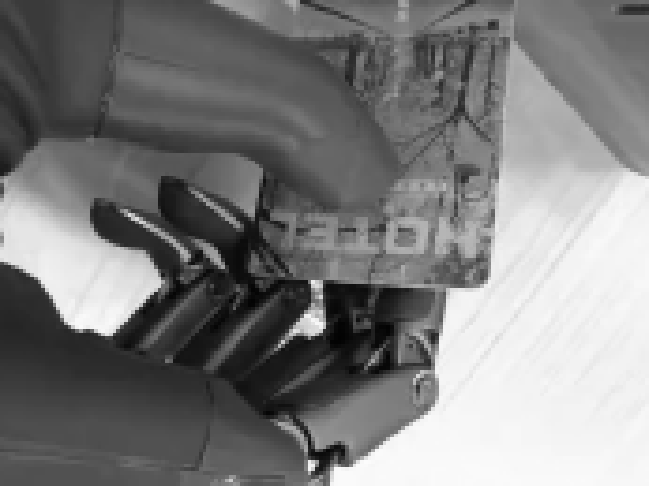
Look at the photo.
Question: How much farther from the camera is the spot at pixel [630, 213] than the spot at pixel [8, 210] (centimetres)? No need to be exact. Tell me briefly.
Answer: The spot at pixel [630, 213] is farther by 7 cm.

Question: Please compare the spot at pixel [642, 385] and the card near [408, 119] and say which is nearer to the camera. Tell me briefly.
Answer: Looks like the card near [408, 119].

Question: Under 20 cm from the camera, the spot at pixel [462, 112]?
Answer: yes

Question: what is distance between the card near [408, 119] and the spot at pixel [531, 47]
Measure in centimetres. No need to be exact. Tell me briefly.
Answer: ~11 cm

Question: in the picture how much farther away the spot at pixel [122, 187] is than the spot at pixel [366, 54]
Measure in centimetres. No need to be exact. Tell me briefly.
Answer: It's 6 cm farther away.

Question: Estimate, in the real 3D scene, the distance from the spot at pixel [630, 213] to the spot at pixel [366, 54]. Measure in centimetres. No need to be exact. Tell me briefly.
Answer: I get 19 cm.

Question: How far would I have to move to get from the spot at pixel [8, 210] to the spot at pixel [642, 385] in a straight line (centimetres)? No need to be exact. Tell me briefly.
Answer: I get 32 cm.

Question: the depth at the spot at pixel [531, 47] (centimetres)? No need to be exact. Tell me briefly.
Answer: I'd say 21 cm.

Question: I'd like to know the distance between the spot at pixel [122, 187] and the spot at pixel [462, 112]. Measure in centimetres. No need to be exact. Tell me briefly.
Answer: Looks like 12 cm.

